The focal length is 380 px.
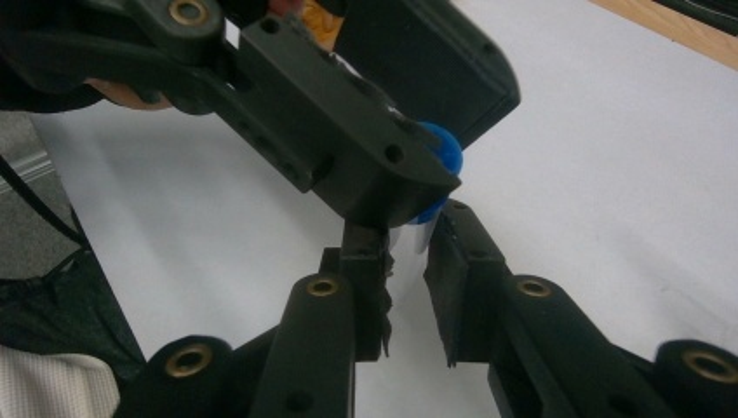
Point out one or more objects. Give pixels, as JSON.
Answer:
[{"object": "cap", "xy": [441, 152]}]

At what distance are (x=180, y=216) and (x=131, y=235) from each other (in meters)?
0.031

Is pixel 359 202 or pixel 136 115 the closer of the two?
pixel 359 202

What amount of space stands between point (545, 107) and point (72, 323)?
401mm

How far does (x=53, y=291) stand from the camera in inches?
11.52

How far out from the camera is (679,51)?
0.349 m

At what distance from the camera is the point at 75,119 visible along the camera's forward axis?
0.969 ft

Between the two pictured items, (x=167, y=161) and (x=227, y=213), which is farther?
(x=167, y=161)

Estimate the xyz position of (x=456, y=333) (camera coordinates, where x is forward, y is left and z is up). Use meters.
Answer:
(0.079, -0.018, -0.026)

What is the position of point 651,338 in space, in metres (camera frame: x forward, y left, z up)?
(0.208, -0.157, -0.072)

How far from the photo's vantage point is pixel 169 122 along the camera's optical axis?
0.294m

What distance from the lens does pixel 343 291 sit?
7.0 centimetres

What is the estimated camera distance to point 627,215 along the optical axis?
25.2 cm

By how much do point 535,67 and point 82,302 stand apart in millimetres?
419

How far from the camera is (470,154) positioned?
0.916 feet

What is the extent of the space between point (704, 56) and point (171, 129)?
47.0cm

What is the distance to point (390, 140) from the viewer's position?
8.7 cm

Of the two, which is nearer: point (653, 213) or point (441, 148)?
point (441, 148)
